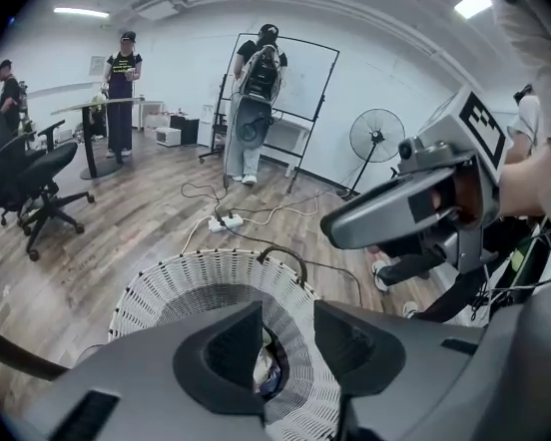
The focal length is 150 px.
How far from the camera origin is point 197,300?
381 mm

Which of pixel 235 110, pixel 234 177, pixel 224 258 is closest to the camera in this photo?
pixel 224 258

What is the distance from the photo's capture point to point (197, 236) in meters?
0.834

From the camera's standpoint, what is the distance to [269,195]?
1.510 metres

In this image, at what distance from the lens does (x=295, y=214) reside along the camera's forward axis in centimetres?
135.4

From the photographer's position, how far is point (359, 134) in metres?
1.820

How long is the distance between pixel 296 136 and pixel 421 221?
2.539 meters

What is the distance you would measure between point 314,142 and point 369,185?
120.6 cm

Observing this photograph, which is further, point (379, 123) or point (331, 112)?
point (331, 112)

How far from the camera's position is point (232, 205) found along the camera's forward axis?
118.9 cm

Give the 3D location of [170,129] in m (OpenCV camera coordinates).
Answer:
(-1.769, -1.542, 2.079)

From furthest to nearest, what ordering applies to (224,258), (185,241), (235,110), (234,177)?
(234,177) > (235,110) > (185,241) > (224,258)

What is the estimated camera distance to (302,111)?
4.835 feet

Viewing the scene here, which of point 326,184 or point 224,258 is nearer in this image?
point 224,258

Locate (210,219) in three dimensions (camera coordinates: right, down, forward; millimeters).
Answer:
(-441, -13, 988)

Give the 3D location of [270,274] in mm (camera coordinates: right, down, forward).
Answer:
(-15, 133, 356)

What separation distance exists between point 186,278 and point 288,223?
93.5 centimetres

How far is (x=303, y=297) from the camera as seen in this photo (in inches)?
11.78

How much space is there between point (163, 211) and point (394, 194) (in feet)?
3.918

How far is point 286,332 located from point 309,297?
19.5 centimetres

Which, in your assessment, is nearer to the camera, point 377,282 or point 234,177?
point 377,282

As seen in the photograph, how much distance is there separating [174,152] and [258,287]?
2425mm

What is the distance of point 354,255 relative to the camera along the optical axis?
1.083 metres
